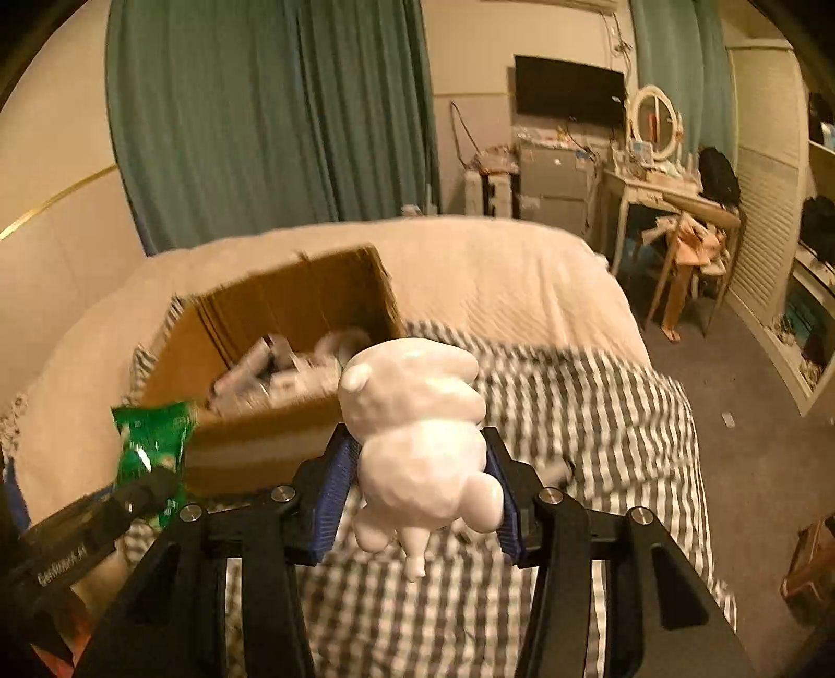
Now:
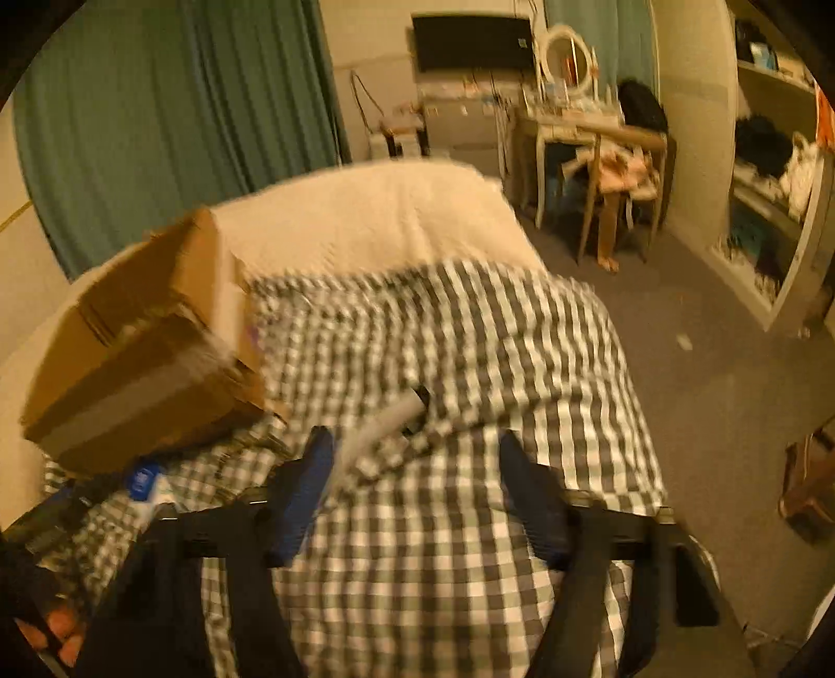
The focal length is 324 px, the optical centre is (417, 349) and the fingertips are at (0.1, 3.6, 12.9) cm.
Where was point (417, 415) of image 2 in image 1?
[560, 480]
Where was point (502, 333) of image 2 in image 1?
[627, 422]
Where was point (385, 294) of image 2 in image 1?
[529, 367]
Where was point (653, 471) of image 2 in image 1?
[706, 535]
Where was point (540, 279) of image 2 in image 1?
[652, 377]
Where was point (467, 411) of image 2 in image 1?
[600, 481]
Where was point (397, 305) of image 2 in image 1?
[541, 380]
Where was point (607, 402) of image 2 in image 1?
[687, 483]
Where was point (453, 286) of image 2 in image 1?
[594, 375]
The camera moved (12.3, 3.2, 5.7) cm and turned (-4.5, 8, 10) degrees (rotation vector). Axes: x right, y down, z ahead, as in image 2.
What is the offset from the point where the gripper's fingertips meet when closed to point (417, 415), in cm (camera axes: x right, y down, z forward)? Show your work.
In image 1: (560, 480)
Lens distortion: too large to triangulate
Depth: about 25.0 cm
Right of the camera = (x - centre x) * depth / focal length = (417 - 417) * 25.0 / 324 = 0.0 cm
Down from the camera = (y - centre y) * depth / focal length = (415 - 349) * 25.0 / 324 = 5.1 cm
From the fingertips = (right, down, depth) - fingertips = (0.0, 5.1, 25.0) - (0.1, 3.6, 12.9) = (-0.1, 1.5, 12.1) cm
Between the fingers? no
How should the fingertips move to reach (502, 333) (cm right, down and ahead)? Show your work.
In image 1: (627, 422)
Lens distortion: too large to triangulate
Depth: about 27.1 cm
Right of the camera: about 7.4 cm
Down from the camera: about -1.4 cm
From the fingertips = (right, down, depth) - fingertips = (7.4, -1.4, 27.1) - (0.1, 3.6, 12.9) = (7.3, -5.0, 14.2) cm
Between the fingers? no
